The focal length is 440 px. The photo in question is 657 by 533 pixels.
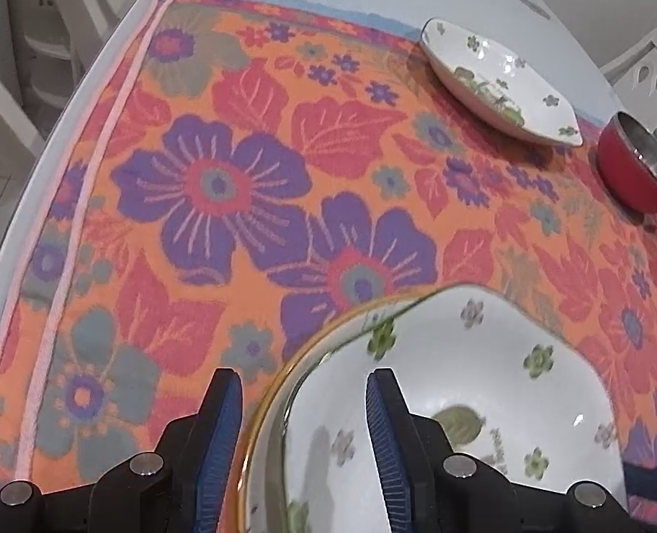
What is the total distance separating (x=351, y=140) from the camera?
0.977ft

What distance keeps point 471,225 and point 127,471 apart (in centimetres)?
26.8

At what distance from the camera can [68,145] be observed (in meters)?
0.22

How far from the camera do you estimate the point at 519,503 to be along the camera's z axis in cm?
7.2

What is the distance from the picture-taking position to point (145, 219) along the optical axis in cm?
21.0

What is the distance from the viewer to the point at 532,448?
0.661 ft

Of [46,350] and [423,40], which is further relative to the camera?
[423,40]

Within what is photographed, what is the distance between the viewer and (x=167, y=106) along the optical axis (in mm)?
258

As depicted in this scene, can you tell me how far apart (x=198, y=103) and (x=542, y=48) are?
63.0cm

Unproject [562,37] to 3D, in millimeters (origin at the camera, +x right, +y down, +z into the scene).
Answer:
(494, -472, 737)

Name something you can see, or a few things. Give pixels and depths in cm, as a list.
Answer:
- red steel bowl [640, 170]: 35.4 cm
- white square deep plate [485, 407]: 20.6 cm
- matching plate [500, 83]: 43.4 cm

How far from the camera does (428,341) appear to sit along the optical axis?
0.634 feet

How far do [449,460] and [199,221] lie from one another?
0.18 meters

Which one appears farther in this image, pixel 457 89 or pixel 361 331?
pixel 457 89

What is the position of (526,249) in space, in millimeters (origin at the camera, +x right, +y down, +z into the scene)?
(147, -12, 303)

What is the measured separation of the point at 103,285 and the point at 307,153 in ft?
0.50

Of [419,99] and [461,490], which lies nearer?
[461,490]

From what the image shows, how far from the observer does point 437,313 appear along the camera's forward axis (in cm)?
19.0
